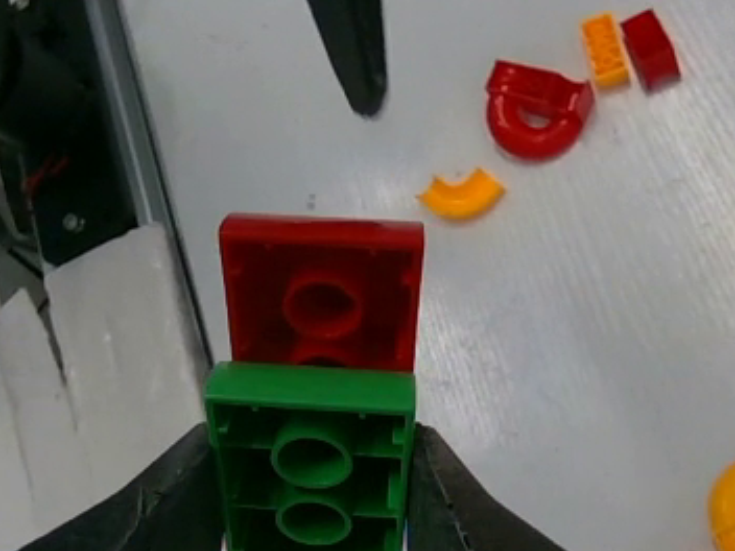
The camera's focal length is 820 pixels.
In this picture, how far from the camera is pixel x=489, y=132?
42.4 cm
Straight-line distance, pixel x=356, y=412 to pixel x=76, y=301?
41.4 cm
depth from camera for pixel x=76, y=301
50.3 cm
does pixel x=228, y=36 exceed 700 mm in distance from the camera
No
